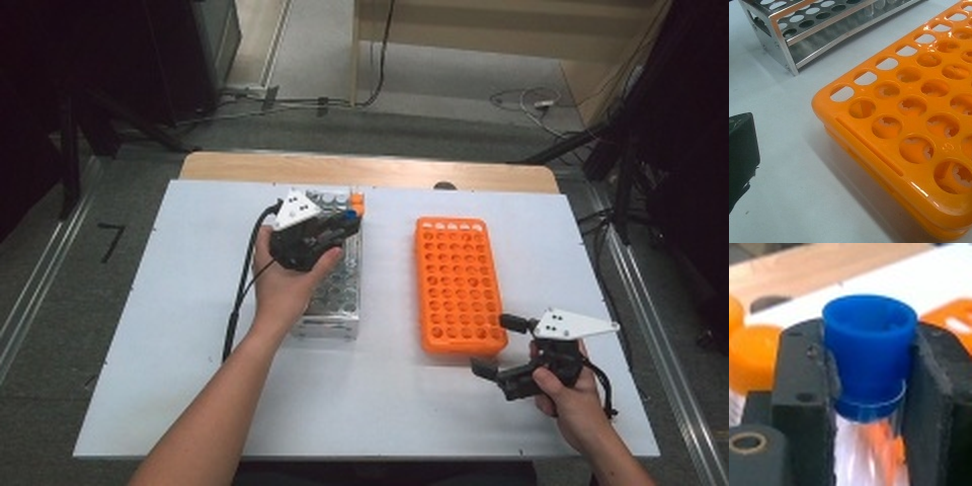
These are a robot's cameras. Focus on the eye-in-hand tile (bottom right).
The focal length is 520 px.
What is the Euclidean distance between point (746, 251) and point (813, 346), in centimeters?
187.9 centimeters
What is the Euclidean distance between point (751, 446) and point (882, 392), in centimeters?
3.9 centimeters
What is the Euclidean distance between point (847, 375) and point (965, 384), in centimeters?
2.7 centimeters
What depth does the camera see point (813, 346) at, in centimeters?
10.1 centimeters
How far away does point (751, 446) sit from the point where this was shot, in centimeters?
7.4 centimeters
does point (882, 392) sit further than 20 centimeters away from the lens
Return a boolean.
false
